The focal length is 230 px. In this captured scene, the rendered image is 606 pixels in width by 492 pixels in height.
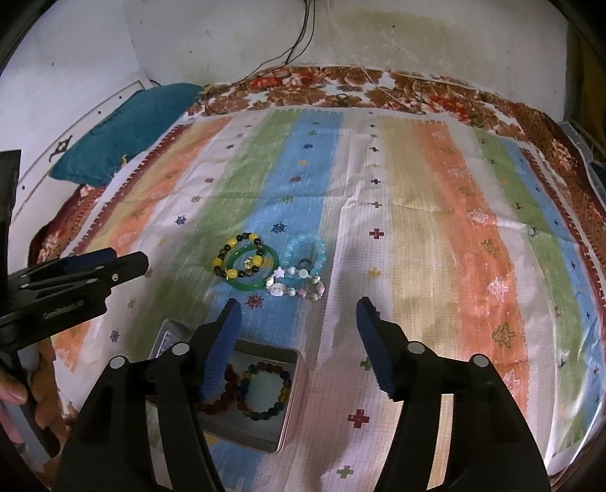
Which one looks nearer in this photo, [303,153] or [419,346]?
[419,346]

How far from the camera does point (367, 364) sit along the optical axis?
0.207 metres

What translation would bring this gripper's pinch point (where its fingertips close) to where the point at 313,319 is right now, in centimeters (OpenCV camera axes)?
(1.1, 4.4, 12.2)

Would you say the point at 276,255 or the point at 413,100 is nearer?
the point at 276,255

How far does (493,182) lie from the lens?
36.5cm

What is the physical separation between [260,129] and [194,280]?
1.423 ft

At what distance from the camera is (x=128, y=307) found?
10.64 inches

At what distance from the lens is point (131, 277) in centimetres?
13.3

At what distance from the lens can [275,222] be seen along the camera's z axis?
1.143ft

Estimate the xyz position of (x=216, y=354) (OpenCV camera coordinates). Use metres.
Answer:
(-0.034, 0.043, 0.082)

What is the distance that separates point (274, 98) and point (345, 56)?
1.118 ft

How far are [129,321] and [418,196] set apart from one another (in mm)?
488

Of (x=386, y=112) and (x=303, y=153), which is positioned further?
(x=386, y=112)

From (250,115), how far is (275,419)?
732mm

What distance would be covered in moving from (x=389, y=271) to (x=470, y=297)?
4.67 inches

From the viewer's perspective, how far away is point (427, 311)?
0.237 meters

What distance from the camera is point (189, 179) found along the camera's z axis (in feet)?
1.489

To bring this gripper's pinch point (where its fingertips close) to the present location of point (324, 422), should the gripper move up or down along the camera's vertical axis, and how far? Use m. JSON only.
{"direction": "down", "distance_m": 0.131}

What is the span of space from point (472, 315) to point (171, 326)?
13.52 inches

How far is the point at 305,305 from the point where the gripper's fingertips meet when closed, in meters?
0.138

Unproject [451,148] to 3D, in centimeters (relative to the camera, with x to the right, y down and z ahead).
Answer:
(35.9, -23.8, 44.0)

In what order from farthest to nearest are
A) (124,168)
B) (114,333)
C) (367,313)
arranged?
(124,168) > (114,333) > (367,313)

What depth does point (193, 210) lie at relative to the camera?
15.37 inches

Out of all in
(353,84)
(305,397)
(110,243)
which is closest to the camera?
(305,397)

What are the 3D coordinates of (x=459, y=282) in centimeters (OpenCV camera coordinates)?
(20.4, 4.6, 25.1)

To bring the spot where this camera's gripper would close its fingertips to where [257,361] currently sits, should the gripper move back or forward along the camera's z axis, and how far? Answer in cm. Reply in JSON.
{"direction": "forward", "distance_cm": 9.5}

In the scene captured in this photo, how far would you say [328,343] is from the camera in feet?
0.762
